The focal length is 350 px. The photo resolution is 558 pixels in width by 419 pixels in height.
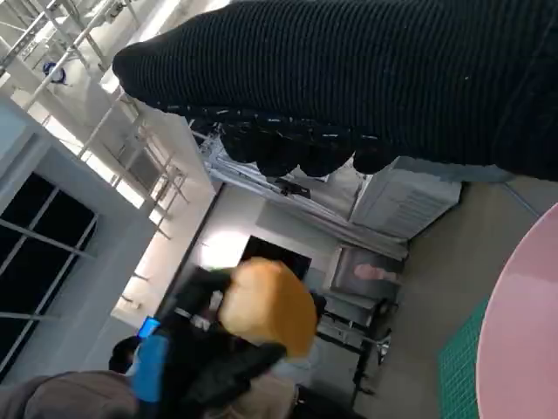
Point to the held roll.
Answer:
(266, 305)

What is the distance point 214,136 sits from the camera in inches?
176.20
